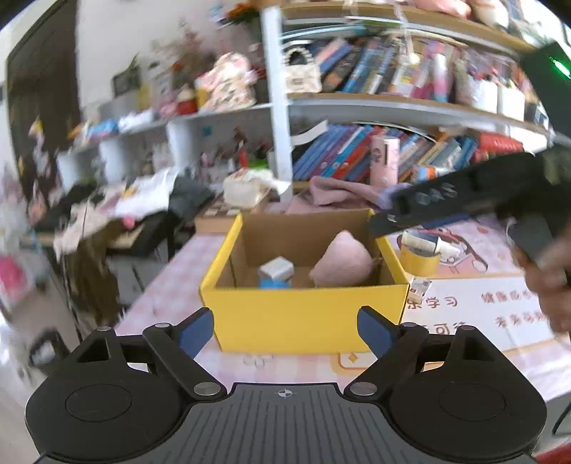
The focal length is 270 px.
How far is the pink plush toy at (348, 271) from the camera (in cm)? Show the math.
Physical size: about 7.1 cm
Edges: (325, 253), (362, 282)
Apparent size = sqrt((362 - 325)^2 + (282 - 253)^2) = 47 px
Distance from the camera = focal length * physical size / apparent size = 270 * 7.1 / 47 = 40.8 cm
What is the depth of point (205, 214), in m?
0.67
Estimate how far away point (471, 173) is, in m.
0.09
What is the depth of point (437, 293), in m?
0.41
